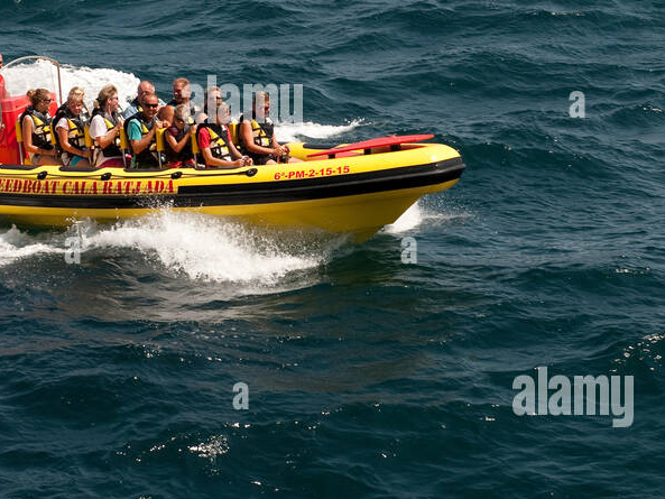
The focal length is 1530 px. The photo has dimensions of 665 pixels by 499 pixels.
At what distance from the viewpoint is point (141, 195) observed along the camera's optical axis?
791 inches

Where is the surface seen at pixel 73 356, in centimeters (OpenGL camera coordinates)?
(-303, -125, -1783)

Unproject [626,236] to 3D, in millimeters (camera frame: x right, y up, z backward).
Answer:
(3957, 190, -20921)

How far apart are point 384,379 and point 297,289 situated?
2533 millimetres

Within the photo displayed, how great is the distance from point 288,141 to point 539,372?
644cm

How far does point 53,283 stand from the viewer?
1974 cm

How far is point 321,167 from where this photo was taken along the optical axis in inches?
771

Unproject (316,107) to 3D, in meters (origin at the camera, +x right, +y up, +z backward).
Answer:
(-0.25, 2.32, -24.82)

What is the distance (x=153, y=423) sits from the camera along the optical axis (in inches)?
649

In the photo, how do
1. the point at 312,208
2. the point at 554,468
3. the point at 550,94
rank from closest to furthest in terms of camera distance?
1. the point at 554,468
2. the point at 312,208
3. the point at 550,94

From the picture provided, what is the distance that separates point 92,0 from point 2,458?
15.3 m

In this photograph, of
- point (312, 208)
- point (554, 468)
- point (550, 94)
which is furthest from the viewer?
point (550, 94)

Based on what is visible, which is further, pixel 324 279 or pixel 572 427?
pixel 324 279

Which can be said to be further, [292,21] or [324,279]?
[292,21]

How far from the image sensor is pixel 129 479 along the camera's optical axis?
1552 cm

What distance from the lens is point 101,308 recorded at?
62.5 feet

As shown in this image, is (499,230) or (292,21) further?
(292,21)

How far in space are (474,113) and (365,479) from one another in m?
10.3

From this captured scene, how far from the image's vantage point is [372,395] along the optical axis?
1717cm

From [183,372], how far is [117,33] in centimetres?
1176

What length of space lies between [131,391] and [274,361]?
1748mm

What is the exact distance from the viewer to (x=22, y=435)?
16.3m

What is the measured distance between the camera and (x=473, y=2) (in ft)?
94.6
